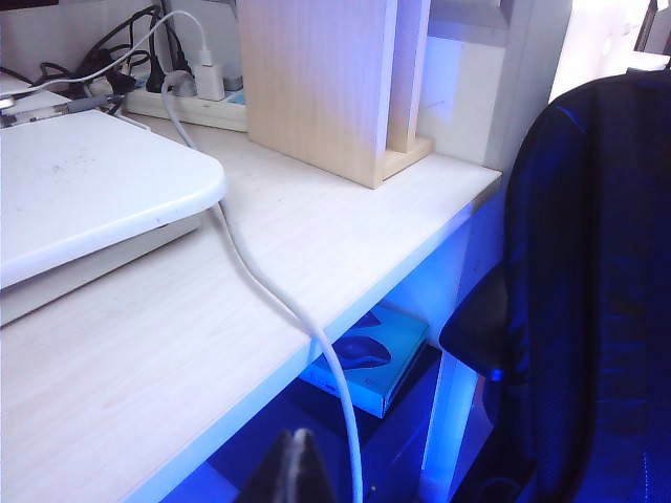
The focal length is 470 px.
Camera distance of the spot at pixel (544, 172)? Give it in centimeters. Roughly is fine. Reply in plain English. Answer: Around 40 cm.
For this image, determine the depth of the spot at pixel (625, 481). Give it in centimeters. Roughly is fine. Reply in plain English. Answer: About 40 cm from the camera.
distance from camera to the spot at pixel (563, 135)? Give it in centimeters. Roughly is fine. Reply in plain English. Answer: 39 cm.
Between the spot at pixel (211, 217) and the spot at pixel (37, 82), what's the distance? Give it in centimeters. Roughly is fine. Reply in plain English. Answer: Just about 41 cm.
How far back from the lens is the spot at pixel (37, 82)? Give it in centimeters. Roughly is fine. Reply in plain English. Answer: Approximately 64 cm.
Depth estimate for the spot at pixel (211, 217), please. Give it in centimeters. Roughly is fine. Reply in plain English. Answer: That's 44 cm.
Judge whether the spot at pixel (632, 194) lies more than 20 cm away from the camera. Answer: yep
Please determine how far apart the spot at pixel (563, 135) and the spot at pixel (632, 194) are. Give it in centimeters. Roughly is fine. Reply in plain English. Answer: Roughly 7 cm in a straight line.
